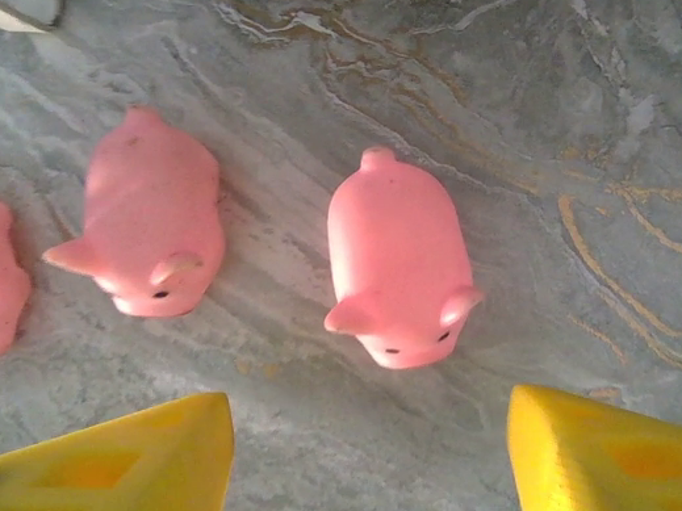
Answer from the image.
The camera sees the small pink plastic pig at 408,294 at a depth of 10.5 centimeters.
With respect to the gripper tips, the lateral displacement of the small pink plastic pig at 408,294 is 0.8 centimeters right.
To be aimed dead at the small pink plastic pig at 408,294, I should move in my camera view up.
